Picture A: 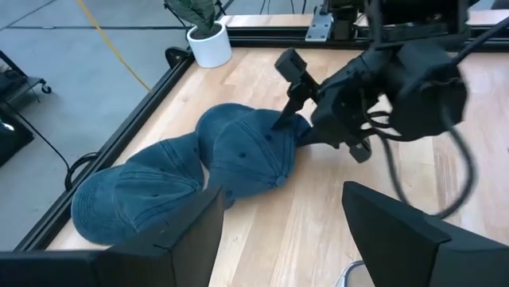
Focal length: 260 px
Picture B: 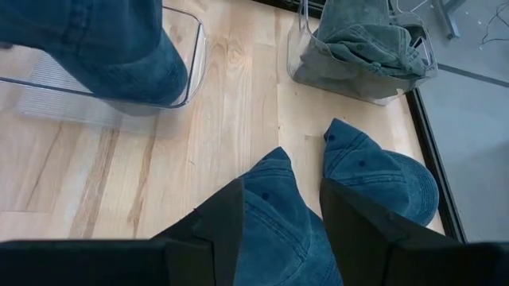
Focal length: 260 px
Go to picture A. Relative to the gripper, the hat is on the left.
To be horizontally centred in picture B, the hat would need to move left.
